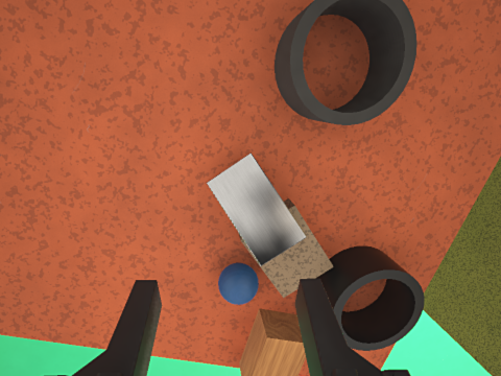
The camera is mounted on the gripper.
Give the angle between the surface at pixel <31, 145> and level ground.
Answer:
0°.
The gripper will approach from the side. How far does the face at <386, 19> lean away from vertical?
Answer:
0°.
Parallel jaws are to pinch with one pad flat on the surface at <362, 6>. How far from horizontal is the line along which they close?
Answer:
0°.
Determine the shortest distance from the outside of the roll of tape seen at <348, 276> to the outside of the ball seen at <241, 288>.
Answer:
2.7 in.
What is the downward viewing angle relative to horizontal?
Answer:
71°.
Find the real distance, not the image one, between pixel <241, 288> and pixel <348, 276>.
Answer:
4.1 in.
